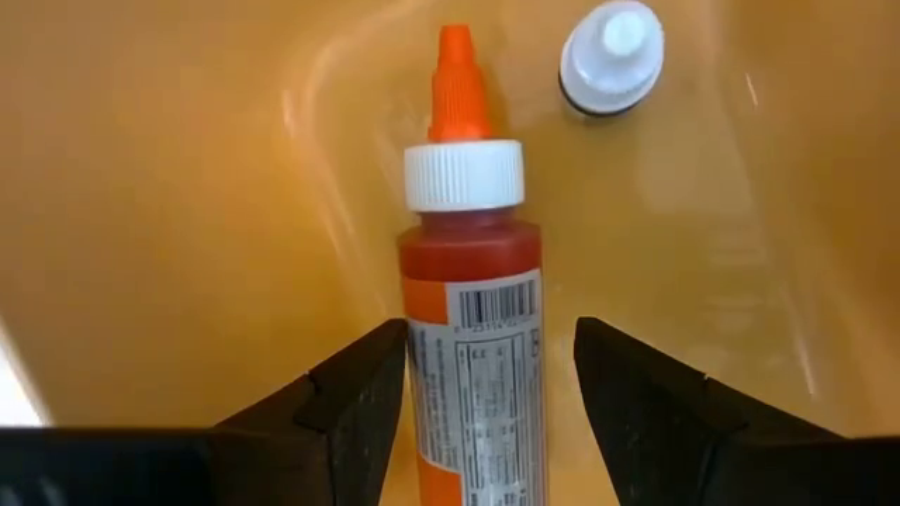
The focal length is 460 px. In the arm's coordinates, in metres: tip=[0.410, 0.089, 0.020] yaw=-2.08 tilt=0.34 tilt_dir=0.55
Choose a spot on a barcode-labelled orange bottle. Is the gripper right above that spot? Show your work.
Barcode-labelled orange bottle: at (468, 304)
Where the gripper would land: (496, 337)
Offset right in the picture ≈ -0.003 m
Offset up in the picture ≈ 0.012 m
Picture right, in the arm's axes = (cos(yaw), sin(yaw)) = (cos(-2.08), sin(-2.08)) = (-0.487, -0.873)
Picture up, in the arm's axes = (-sin(yaw), cos(yaw)) = (0.873, -0.487)
Move = offset right × picture right + offset up × picture up = -0.003 × (-0.487, -0.873) + 0.012 × (0.873, -0.487) = (0.012, -0.003) m
Target = tip + move = (0.410, 0.089) + (0.012, -0.003) = (0.422, 0.086) m
Length of the move = √(0.012² + (-0.003)²) = 0.012 m
Lined up (within 0.02 m)? 0.012 < 0.02, so yes
